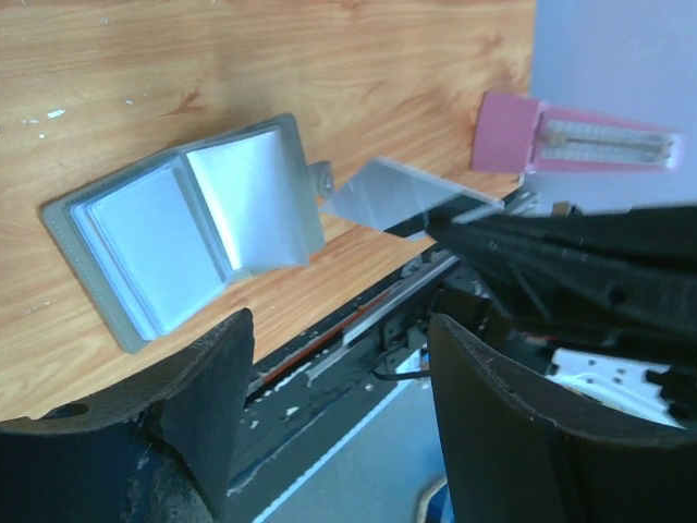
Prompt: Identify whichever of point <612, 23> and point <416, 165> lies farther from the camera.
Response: point <612, 23>

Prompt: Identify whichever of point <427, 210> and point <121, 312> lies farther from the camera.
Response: point <121, 312>

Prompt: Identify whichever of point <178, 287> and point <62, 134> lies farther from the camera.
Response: point <178, 287>

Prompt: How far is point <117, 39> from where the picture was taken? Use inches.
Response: About 9.7 in.

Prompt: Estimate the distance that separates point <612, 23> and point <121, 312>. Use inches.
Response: It comes to 25.6 in.

